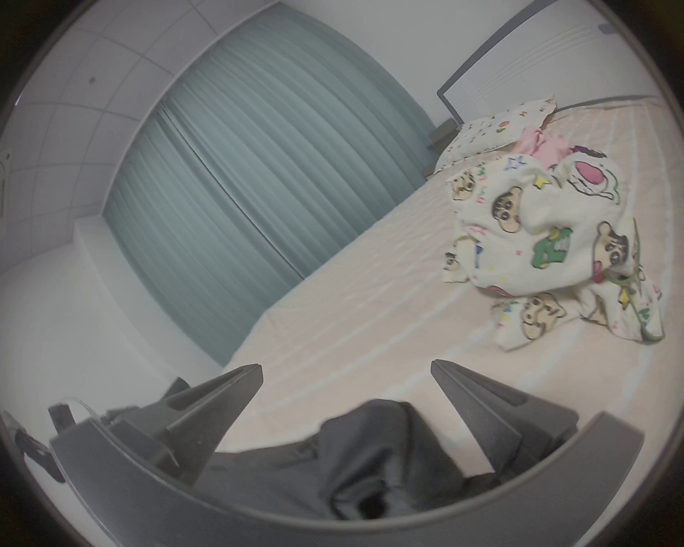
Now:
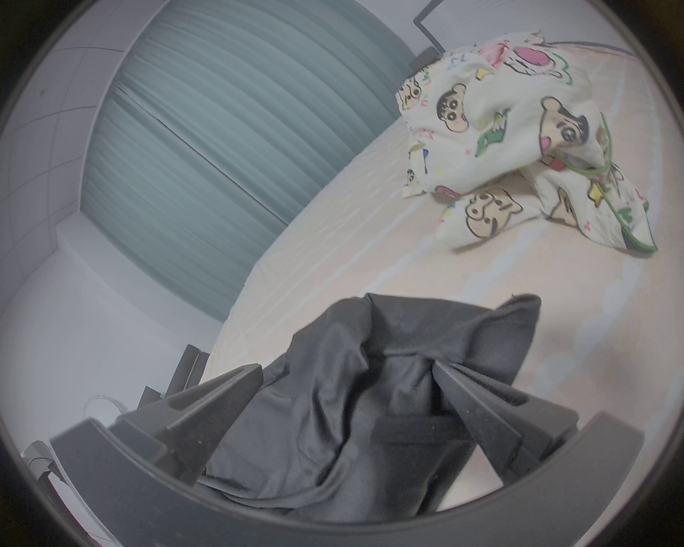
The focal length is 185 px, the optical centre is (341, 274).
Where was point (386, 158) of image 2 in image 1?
[414, 231]
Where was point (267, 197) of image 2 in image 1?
[286, 248]
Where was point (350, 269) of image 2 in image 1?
[390, 351]
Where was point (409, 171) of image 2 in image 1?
[448, 254]
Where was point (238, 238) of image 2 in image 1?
[251, 282]
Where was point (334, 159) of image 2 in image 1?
[351, 217]
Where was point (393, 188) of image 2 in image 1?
[429, 268]
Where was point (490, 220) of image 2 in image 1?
[540, 324]
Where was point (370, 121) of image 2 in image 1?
[391, 187]
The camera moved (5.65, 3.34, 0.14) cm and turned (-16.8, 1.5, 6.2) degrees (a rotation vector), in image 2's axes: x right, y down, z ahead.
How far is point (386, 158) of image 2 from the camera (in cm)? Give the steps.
In image 1: (414, 231)
Lens distortion: too large to triangulate
Estimated depth ≈ 48.1 cm
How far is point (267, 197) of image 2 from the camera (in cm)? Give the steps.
In image 1: (286, 248)
Lens distortion: too large to triangulate
Estimated depth ≈ 136.9 cm
